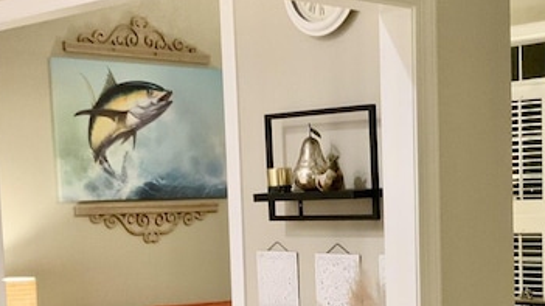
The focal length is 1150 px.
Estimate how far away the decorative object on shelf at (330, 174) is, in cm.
363.1
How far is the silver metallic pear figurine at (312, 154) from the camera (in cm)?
366.9
